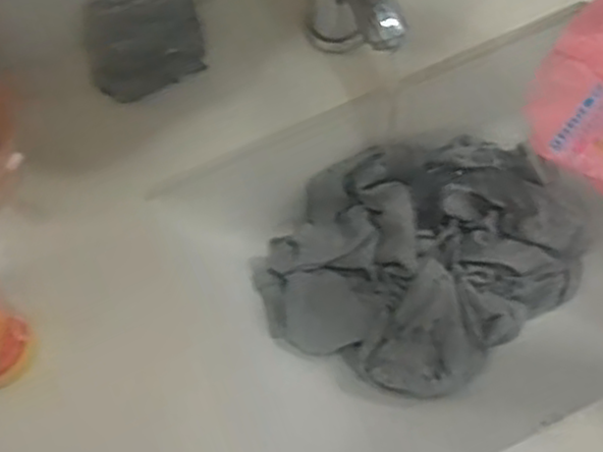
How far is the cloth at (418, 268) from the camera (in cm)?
64.5
